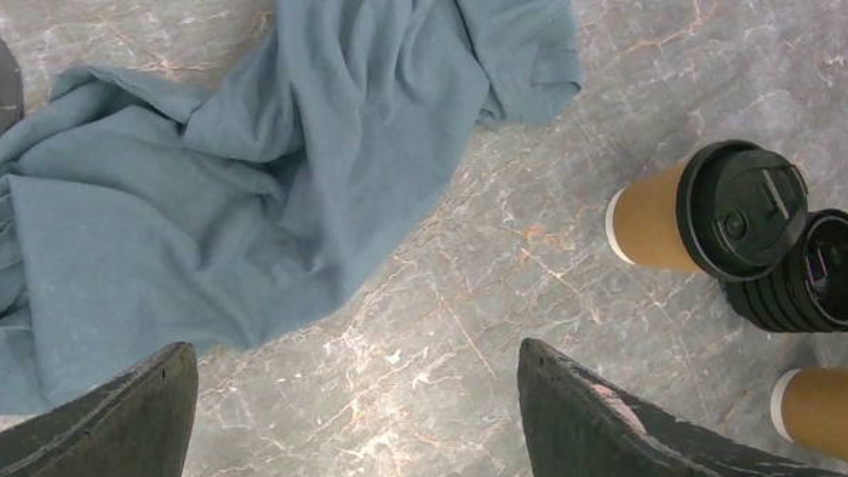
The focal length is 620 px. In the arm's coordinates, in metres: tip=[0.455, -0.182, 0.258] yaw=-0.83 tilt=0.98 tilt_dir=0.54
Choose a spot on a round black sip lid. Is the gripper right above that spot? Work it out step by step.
Round black sip lid: pixel (741, 192)
Going straight down, the gripper lands at: (248, 335)
Gap right in the image ≈ 0.282 m
Gap up in the image ≈ 0.083 m
Image right, in the arm's axes = (cos(yaw), sin(yaw)) = (cos(-0.83), sin(-0.83)) = (0.675, -0.738)
Image up, in the arm's axes = (-sin(yaw), cos(yaw)) = (0.738, 0.675)
Move = gap right · image right + gap up · image up = 0.282 · (0.675, -0.738) + 0.083 · (0.738, 0.675) = (0.252, -0.152) m
Target = tip + move = (0.455, -0.182) + (0.252, -0.152) = (0.707, -0.334) m
Length of the move = √(0.252² + (-0.152)²) = 0.294 m
Lined up (within 0.02 m)? 0.294 ≥ 0.02, so no
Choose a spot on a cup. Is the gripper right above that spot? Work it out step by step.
Cup: pixel (707, 217)
Going straight down, the gripper lands at: (248, 335)
Gap right in the image ≈ 0.260 m
Gap up in the image ≈ 0.068 m
Image right, in the arm's axes = (cos(yaw), sin(yaw)) = (cos(-0.83), sin(-0.83)) = (0.675, -0.738)
Image up, in the arm's axes = (-sin(yaw), cos(yaw)) = (0.738, 0.675)
Move = gap right · image right + gap up · image up = 0.260 · (0.675, -0.738) + 0.068 · (0.738, 0.675) = (0.226, -0.146) m
Target = tip + move = (0.455, -0.182) + (0.226, -0.146) = (0.681, -0.328) m
Length of the move = √(0.226² + (-0.146)²) = 0.269 m
Lined up (within 0.02 m)? 0.269 ≥ 0.02, so no
